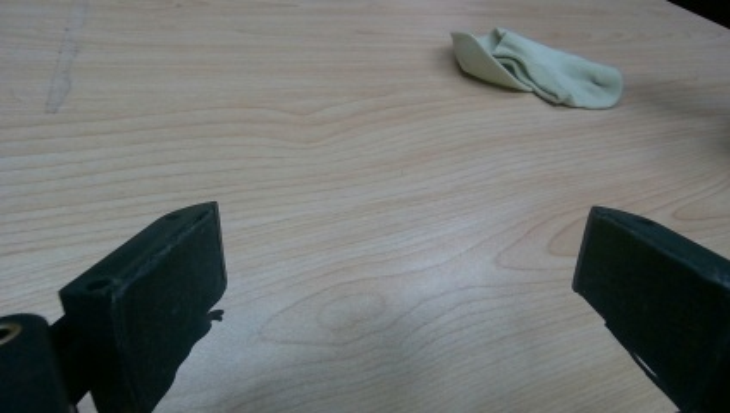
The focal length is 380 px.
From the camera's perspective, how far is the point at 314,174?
17.8cm

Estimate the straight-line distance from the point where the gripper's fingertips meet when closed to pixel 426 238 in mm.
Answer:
51

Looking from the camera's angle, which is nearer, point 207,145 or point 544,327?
point 544,327

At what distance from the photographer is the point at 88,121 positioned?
0.182 metres

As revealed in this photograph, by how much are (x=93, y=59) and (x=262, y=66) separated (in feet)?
0.318

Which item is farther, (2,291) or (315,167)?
(315,167)

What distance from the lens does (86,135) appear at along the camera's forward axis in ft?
0.573

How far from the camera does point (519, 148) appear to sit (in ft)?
0.721

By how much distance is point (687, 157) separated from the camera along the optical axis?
0.798 feet

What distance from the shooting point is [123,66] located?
0.720ft

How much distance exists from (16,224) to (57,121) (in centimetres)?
6.7

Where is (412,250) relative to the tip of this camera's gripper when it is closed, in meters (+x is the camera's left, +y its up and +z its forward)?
(-0.010, -0.011, 0.042)

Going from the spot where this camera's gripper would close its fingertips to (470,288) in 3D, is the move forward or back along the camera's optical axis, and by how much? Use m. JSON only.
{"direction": "forward", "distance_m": 0.033}

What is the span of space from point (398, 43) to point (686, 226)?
226 millimetres

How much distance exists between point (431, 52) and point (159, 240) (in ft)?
0.912

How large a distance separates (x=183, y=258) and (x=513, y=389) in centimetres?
10.9

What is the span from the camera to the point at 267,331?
0.404 feet

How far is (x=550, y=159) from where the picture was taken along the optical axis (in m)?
0.217

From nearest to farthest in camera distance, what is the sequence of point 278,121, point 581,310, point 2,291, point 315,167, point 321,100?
point 2,291
point 581,310
point 315,167
point 278,121
point 321,100

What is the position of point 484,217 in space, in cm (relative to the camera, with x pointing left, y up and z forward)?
(-5.6, -0.5, 17.5)

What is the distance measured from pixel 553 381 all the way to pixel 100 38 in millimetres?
308

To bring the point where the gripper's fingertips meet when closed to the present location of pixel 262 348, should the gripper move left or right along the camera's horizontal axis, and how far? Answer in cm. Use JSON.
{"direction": "left", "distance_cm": 4.2}

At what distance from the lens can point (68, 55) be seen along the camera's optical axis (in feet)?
0.718

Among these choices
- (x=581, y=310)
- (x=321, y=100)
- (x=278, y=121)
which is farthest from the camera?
(x=321, y=100)

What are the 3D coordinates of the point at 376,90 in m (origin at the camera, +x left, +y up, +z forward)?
(-0.007, 0.076, 0.243)

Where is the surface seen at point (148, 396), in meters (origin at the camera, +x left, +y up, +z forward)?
(0.036, -0.032, 0.062)
